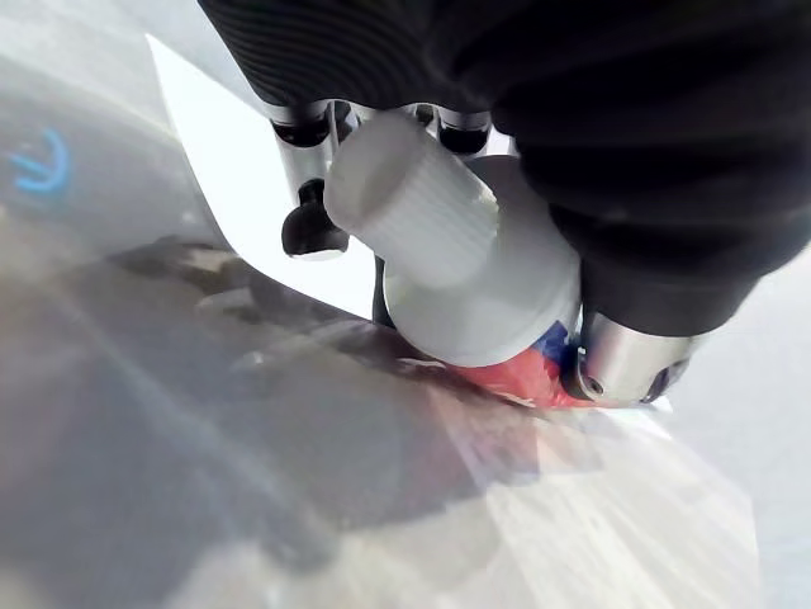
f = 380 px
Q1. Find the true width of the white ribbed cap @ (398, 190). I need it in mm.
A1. 16 millimetres, roughly.

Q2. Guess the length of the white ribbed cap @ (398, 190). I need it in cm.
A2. It measures roughly 2.5 centimetres.

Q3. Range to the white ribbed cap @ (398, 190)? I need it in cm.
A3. I'd estimate 4.7 centimetres.

